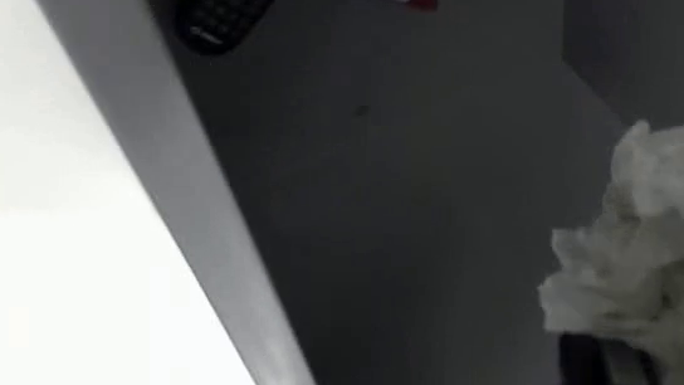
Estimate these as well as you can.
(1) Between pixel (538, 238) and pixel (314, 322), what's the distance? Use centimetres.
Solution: 19.7 centimetres or so.
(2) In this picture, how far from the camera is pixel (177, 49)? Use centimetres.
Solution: Estimated at 67.5 centimetres.
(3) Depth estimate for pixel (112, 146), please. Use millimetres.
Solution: Roughly 709 millimetres from the viewpoint.
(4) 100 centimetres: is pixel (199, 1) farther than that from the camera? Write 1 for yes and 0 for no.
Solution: 0
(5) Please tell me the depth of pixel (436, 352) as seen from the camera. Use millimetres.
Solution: Maybe 663 millimetres.
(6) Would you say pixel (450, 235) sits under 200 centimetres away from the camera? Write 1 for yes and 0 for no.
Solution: 1
